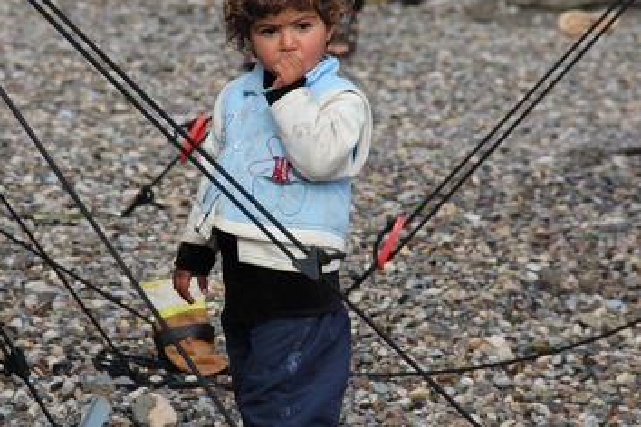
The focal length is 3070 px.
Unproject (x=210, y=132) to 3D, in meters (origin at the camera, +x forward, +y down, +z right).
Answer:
(6.42, -0.17, -0.23)

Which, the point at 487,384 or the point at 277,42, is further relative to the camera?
the point at 487,384

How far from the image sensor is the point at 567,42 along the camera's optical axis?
52.7 feet

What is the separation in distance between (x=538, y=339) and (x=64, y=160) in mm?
3536

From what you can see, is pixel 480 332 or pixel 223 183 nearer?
pixel 223 183

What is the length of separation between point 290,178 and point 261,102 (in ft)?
0.64

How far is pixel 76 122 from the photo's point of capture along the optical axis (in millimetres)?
13006

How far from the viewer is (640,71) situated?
15.0m

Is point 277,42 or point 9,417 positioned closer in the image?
point 277,42

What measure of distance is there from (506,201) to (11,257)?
84.1 inches

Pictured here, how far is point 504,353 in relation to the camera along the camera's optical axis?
28.4 feet

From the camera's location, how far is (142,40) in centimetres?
1548

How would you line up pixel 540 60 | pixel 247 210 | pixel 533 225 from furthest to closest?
pixel 540 60, pixel 533 225, pixel 247 210

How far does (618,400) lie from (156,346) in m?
1.23

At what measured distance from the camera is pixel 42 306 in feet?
29.5

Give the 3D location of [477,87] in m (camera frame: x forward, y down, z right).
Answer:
(14.30, -0.59, 0.73)

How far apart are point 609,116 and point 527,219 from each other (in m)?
2.79

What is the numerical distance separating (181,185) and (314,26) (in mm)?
5492

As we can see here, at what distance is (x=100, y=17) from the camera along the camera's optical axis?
1652cm

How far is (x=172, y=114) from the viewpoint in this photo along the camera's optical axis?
520 inches

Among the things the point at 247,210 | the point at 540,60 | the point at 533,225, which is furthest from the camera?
the point at 540,60

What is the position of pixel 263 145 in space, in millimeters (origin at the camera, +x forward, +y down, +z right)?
(6084, -135, -113)

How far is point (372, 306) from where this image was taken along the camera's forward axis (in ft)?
30.3
